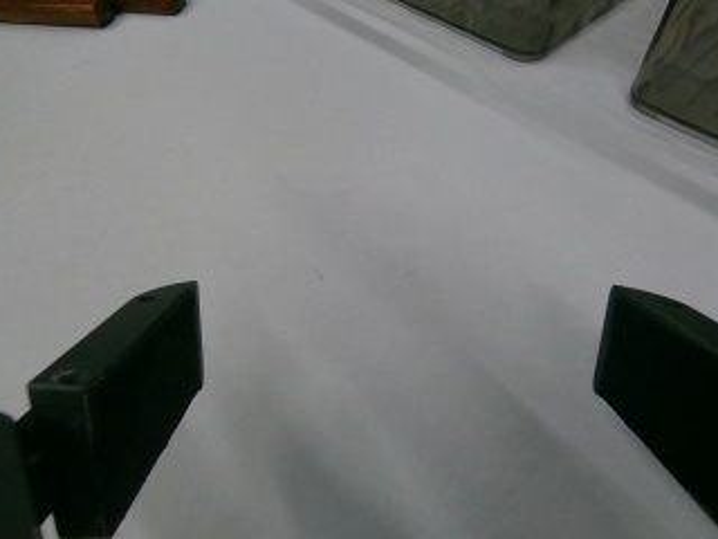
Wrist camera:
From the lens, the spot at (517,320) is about 130 mm away.
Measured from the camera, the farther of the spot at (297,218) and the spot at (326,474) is the spot at (297,218).
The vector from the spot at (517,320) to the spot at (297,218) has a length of 73 mm.
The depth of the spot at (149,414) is 71 mm.
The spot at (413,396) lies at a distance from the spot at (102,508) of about 75 mm.
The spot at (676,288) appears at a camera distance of 134 mm.
